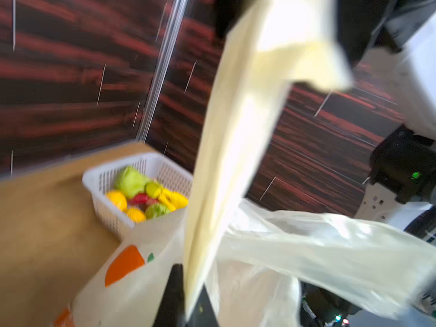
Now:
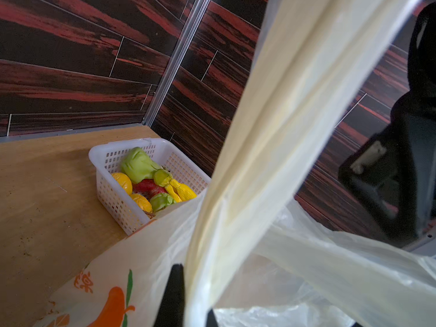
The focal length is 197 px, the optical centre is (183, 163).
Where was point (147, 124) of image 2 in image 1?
[141, 140]
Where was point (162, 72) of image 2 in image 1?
[147, 90]
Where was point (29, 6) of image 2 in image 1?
[16, 60]
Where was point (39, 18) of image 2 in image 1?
[26, 68]
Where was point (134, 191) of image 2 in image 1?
[130, 205]
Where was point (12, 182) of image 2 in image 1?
[18, 214]
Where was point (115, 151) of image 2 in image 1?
[107, 171]
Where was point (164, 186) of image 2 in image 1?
[156, 197]
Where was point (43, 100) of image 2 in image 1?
[39, 136]
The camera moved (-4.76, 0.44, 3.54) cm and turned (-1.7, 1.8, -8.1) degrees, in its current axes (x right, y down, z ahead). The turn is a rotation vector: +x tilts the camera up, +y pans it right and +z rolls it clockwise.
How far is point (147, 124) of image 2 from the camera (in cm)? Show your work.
In image 1: (141, 140)
Lens distortion: small
Without the rotation = (141, 140) rotated by (1.7, -1.8, 8.1) degrees = (138, 128)
Shift in x = 138 - 147 = -9 px, too small to triangulate
Depth by eye ≈ 87.1 cm
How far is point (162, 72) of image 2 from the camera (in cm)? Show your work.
In image 1: (147, 90)
Lens distortion: small, but non-square pixels can throw off triangulation
Depth by eye ≈ 77.1 cm
